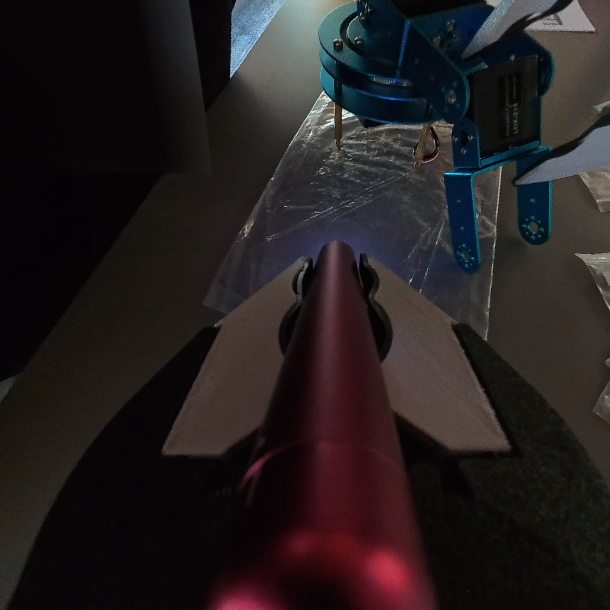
Q: Is it the case that the surface at (195, 192) lies farther from the camera than the surface at (332, 357)? (Y/N)
A: Y
Q: Depth of the surface at (244, 483) from the viewer?
A: 55 mm
Q: Estimate depth: the surface at (238, 251).
A: 235 mm
Q: What's the 3D distance the surface at (244, 483) to the surface at (522, 415)?
A: 56 mm
Q: how far is the surface at (195, 192) from the surface at (332, 357) in real life
A: 245 mm
